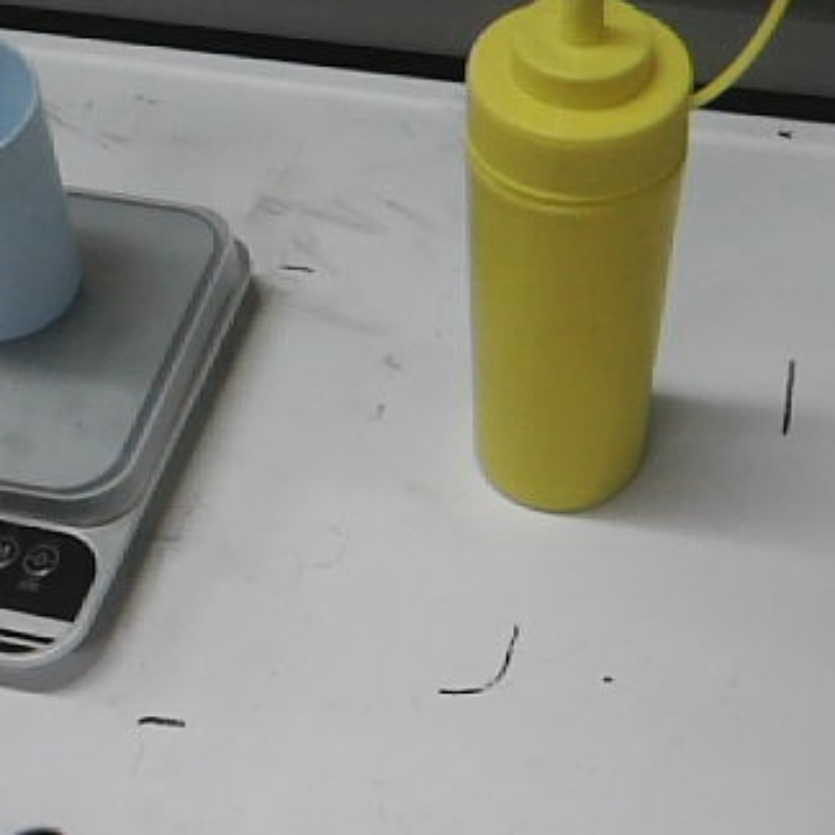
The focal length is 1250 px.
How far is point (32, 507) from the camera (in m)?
0.427
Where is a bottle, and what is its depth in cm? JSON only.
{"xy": [581, 80], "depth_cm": 31.9}
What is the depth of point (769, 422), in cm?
47.6
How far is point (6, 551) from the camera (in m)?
0.423
